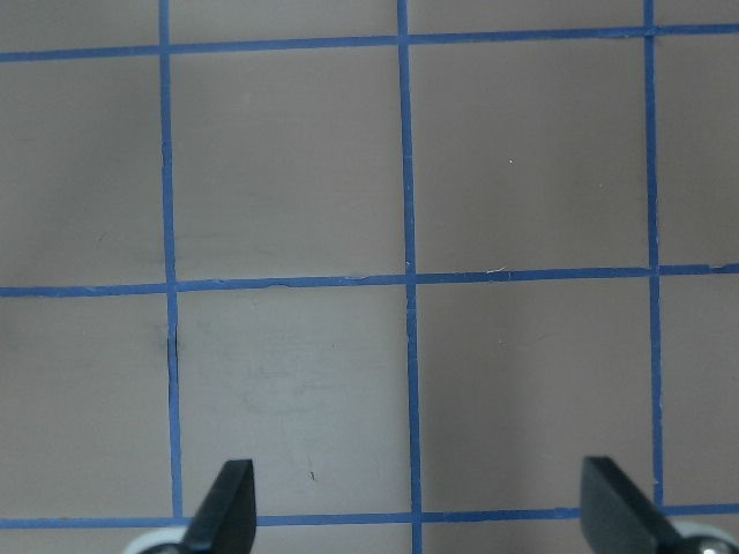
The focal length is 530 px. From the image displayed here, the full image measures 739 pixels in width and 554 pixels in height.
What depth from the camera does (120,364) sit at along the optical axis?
0.538 m

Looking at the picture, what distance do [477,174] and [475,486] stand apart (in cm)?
31.0

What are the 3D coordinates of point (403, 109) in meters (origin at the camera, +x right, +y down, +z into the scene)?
(0.029, -0.166, 0.532)

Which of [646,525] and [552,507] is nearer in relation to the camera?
[646,525]

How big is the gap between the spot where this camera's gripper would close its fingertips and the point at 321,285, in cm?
38.2

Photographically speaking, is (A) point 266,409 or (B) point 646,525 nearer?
(B) point 646,525

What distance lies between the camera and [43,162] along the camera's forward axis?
539mm

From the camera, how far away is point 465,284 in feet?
1.743

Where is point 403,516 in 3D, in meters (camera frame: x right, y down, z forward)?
(0.029, 0.240, 0.533)

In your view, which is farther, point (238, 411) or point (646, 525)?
point (238, 411)

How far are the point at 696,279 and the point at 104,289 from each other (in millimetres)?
591

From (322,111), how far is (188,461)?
1.234 feet

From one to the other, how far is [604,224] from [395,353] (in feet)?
0.798

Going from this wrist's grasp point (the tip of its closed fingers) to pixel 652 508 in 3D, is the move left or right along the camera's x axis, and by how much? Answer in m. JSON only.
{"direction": "right", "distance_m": 0.049}

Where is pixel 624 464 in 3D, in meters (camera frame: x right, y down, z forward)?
(0.247, 0.187, 0.528)

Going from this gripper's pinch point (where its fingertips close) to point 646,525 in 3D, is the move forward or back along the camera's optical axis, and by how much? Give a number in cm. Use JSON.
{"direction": "back", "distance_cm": 5.0}

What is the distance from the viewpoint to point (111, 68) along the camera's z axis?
0.538 m

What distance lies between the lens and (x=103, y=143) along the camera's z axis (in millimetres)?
538

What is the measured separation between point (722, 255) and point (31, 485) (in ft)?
2.395

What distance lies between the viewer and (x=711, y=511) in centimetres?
52.6

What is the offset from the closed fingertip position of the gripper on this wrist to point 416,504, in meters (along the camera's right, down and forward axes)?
(0.030, 0.170, 0.372)

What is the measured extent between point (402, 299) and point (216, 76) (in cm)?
29.1

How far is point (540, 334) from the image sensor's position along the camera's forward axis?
53.0 centimetres

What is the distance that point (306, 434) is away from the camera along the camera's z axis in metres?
0.535

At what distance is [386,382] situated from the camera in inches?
20.98
